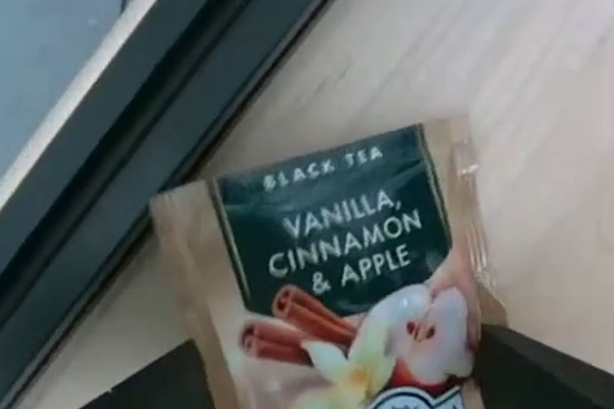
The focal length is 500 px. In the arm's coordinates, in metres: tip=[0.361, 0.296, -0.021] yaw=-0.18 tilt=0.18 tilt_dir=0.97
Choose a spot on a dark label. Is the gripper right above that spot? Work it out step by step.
Dark label: pixel (332, 216)
Going straight down, the gripper lands at: (346, 340)
Gap right in the picture ≈ -0.006 m
Gap up in the picture ≈ 0.029 m
Picture right, in the arm's axes = (cos(yaw), sin(yaw)) = (cos(-0.18), sin(-0.18)) = (0.984, -0.179)
Picture up, in the arm's axes = (-sin(yaw), cos(yaw)) = (0.179, 0.984)
Move = gap right * picture right + gap up * picture up = -0.006 * (0.984, -0.179) + 0.029 * (0.179, 0.984) = (-0.001, 0.030) m
Target = tip + move = (0.361, 0.296) + (-0.001, 0.030) = (0.360, 0.326) m
Length of the move = sqrt((-0.001)^2 + 0.030^2) = 0.030 m
Lined up (within 0.02 m)? 0.030 >= 0.02, so no
